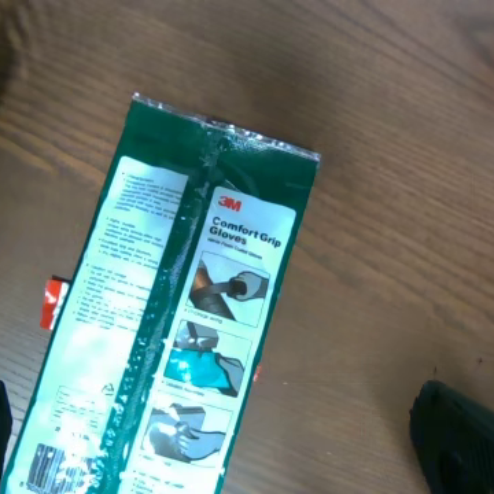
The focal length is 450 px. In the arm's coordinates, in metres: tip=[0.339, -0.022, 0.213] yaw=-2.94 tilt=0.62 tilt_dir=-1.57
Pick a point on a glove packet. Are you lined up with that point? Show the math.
Glove packet: pixel (176, 316)
Spot straight below the gripper: (161, 345)
Error right in the picture ≈ 0.009 m
Error up in the picture ≈ 0.019 m
Picture right, in the arm's axes = (cos(yaw), sin(yaw)) = (cos(-2.94), sin(-2.94)) = (-0.980, -0.200)
Picture up, in the arm's axes = (-sin(yaw), cos(yaw)) = (0.200, -0.980)
Move = error right × picture right + error up × picture up = 0.009 × (-0.980, -0.200) + 0.019 × (0.200, -0.980) = (-0.005, -0.020) m
Target = tip + move = (0.339, -0.022) + (-0.005, -0.020) = (0.334, -0.042) m
Distance to move = √((-0.005)² + (-0.020)²) = 0.021 m
Lined up (within 0.02 m)? 0.021 ≥ 0.02, so no
